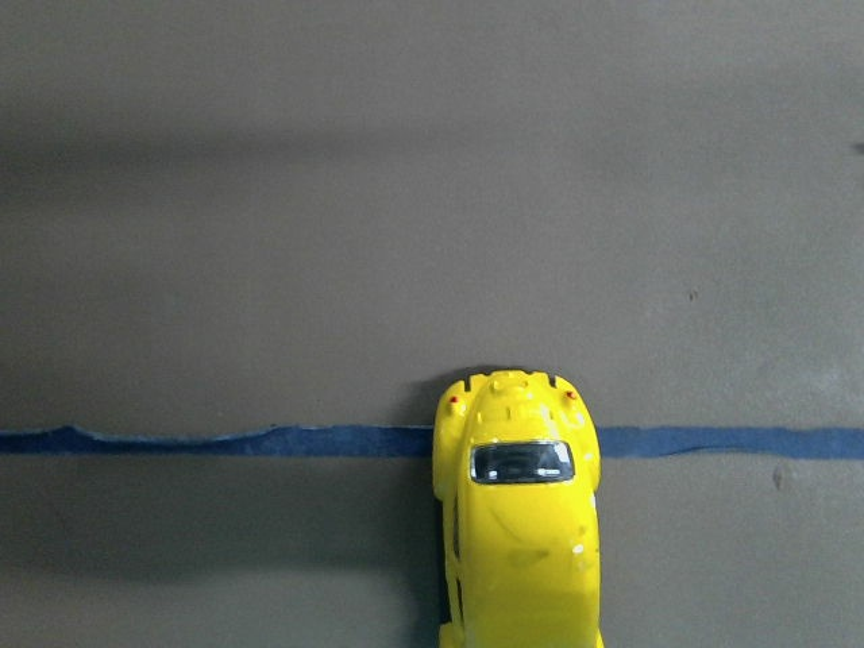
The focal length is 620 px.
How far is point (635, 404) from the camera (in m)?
0.19
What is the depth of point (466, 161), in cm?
18.9
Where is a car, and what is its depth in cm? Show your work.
Position in the image: (515, 435)
Endpoints: (442, 510), (596, 508)
Span in the image = √((596 - 442)² + (510 - 508)²) = 154 px
Real span ≈ 4.0 cm
Distance from the camera = focal length · real span / span in the image = 620 · 4.0 / 154 = 16.1 cm
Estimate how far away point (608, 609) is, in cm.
19.3
